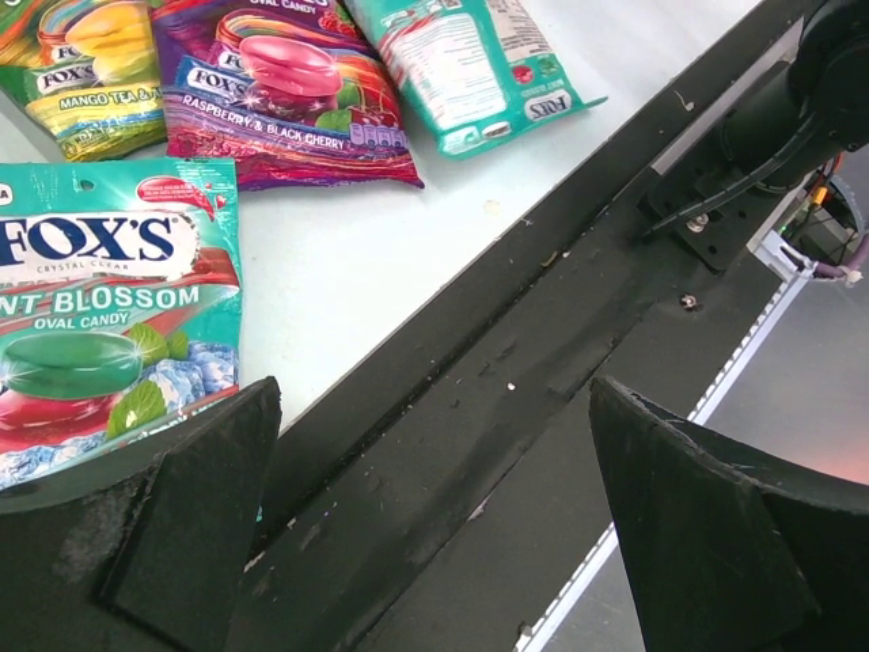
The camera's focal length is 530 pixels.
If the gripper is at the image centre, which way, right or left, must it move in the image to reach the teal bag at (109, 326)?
left
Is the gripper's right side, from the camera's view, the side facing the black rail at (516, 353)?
yes
